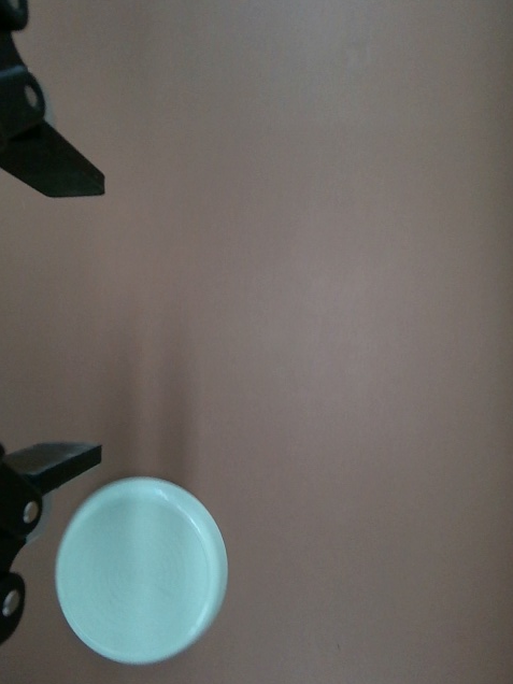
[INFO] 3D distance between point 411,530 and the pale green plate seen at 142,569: 276 millimeters
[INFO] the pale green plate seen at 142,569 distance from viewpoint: 412 millimeters
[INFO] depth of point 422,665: 405 millimeters
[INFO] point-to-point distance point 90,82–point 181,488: 503 millimeters
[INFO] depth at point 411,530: 424 millimeters
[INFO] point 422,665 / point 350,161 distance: 537 millimeters
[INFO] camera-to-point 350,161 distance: 488 millimeters
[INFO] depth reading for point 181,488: 436 millimeters
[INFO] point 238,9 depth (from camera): 523 millimeters
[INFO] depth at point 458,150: 484 millimeters
